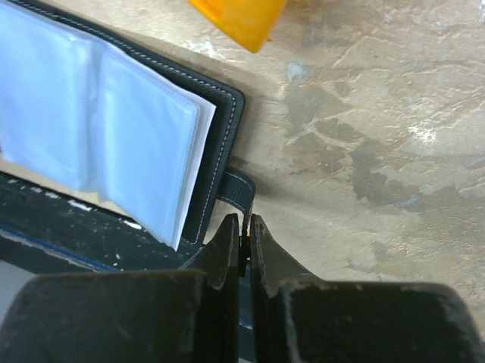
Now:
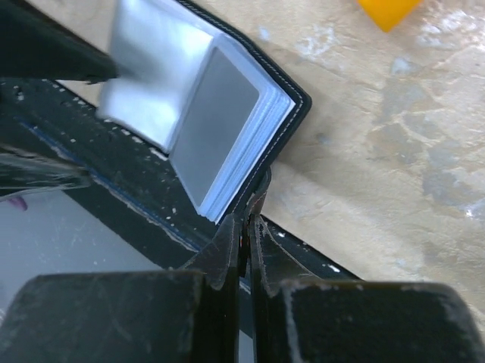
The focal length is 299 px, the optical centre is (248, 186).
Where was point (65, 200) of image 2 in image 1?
[5, 266]
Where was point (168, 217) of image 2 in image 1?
[115, 263]
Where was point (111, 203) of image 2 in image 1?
[51, 261]
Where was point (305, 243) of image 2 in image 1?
hidden
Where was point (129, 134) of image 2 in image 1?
[41, 190]
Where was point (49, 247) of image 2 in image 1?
hidden
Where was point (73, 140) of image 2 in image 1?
out of view
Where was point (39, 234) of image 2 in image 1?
out of view
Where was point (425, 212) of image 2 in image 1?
[364, 214]
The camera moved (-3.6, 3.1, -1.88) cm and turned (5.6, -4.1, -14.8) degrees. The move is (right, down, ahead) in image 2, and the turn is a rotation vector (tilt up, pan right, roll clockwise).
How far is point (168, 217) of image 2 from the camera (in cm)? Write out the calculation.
In image 1: (115, 263)
Lens distortion: small
With the camera's turn undone = (115, 263) rotated by (-5.6, 4.1, 14.8) degrees = (118, 258)
Parallax in x = 118 - 168 = -50 px
Pixels from centre = 118 - 248 = -130 px
Depth = (focal length · move right - pixels from centre · move ahead) / parallax = (299 · (-3.6) - (-130) · (-1.88)) / (-50) = (-1076.4 - 244.4) / (-50) = -1320.8 / (-50) = 26.4 cm
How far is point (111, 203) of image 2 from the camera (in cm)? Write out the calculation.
In image 1: (51, 261)
Lens distortion: small
With the camera's turn undone = (51, 261) rotated by (-5.6, 4.1, 14.8) degrees = (61, 239)
Parallax in x = 61 - 111 = -50 px
Pixels from centre = 61 - 248 = -187 px
Depth = (focal length · move right - pixels from centre · move ahead) / parallax = (299 · (-3.6) - (-187) · (-1.88)) / (-50) = (-1076.4 - 351.56) / (-50) = -1427.96 / (-50) = 28.6 cm
